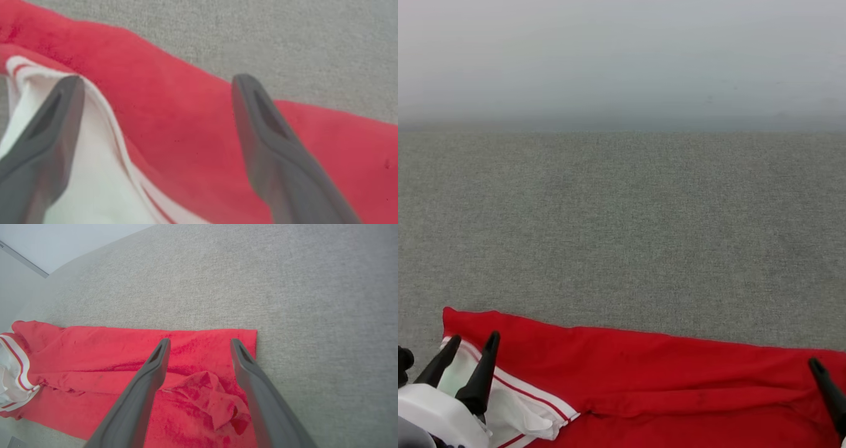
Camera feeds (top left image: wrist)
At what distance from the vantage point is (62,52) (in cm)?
16.1

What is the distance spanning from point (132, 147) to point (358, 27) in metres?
0.22

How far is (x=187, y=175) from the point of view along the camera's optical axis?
0.559ft

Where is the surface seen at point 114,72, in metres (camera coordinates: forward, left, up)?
(0.165, 0.037, 0.018)

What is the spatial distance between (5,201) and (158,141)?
10.4 cm

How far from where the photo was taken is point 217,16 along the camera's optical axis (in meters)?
0.24

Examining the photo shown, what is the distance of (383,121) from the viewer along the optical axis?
25.3 cm

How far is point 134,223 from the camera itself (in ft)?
0.48

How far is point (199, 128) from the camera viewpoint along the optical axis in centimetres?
17.7

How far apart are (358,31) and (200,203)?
202 mm

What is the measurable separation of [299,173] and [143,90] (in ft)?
0.34

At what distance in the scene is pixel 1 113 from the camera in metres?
0.15

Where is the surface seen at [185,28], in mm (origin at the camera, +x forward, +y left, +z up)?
(221, 8, 50)

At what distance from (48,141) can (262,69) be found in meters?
0.17

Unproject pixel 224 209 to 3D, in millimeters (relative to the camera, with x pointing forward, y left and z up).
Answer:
(171, -11, -41)

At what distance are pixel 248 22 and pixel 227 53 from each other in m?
0.04

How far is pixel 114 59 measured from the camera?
16.6 cm

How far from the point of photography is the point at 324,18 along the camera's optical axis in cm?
28.5
